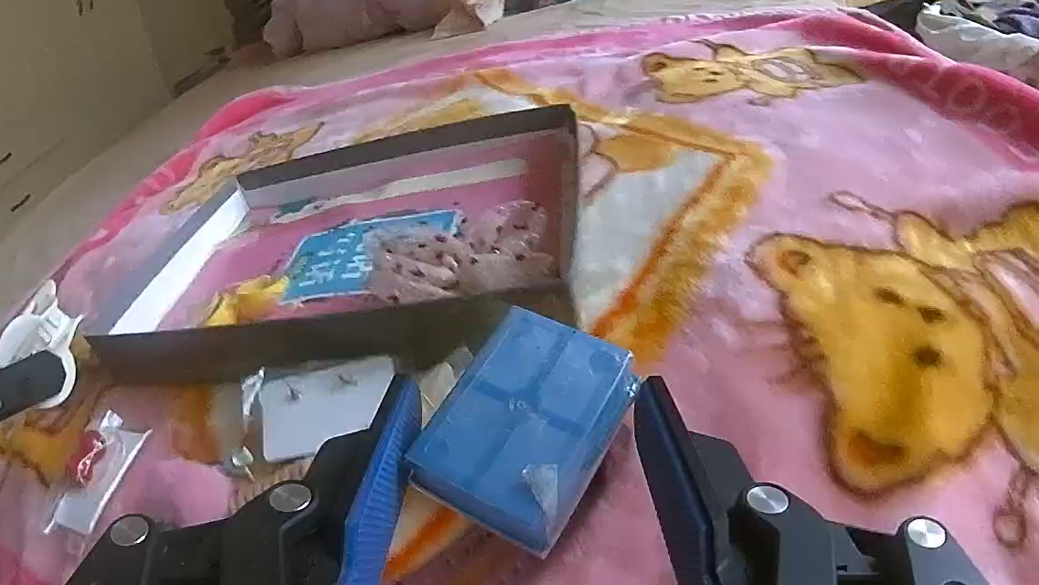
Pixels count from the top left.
So how far away from us is the blue plastic box in this picture in mm?
=> That's 100 mm.
Would the blue plastic box go between two walls 20 mm apart? (Y/N)
=> N
